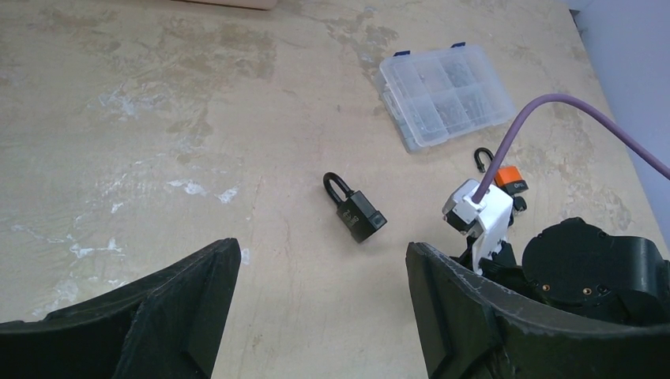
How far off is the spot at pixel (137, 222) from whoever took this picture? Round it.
34 centimeters.
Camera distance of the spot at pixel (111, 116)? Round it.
36 centimeters.
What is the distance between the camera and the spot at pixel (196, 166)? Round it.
37 centimeters.
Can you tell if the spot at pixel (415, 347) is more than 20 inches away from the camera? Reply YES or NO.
NO.
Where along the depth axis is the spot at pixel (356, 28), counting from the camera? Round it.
53 centimeters.
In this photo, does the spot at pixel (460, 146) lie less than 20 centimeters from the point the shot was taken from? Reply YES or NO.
NO.
